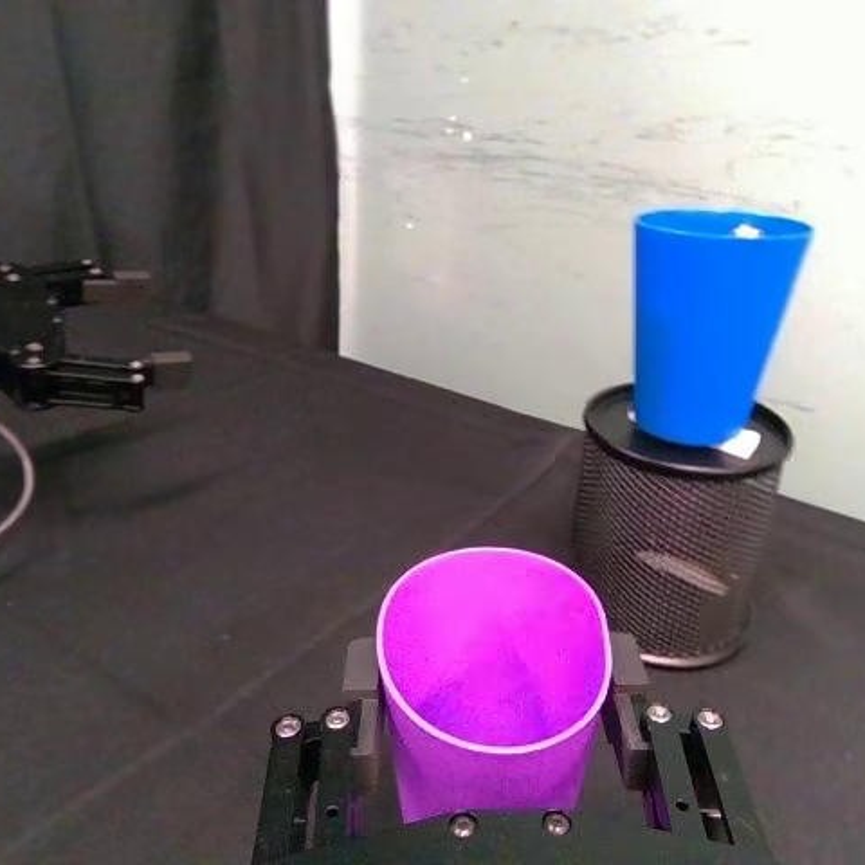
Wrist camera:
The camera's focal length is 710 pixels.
In real life, the blue cup is about 9.4cm long.
The breadth of the blue cup is about 5.0cm.
The camera sees the blue cup at a depth of 23.7cm.
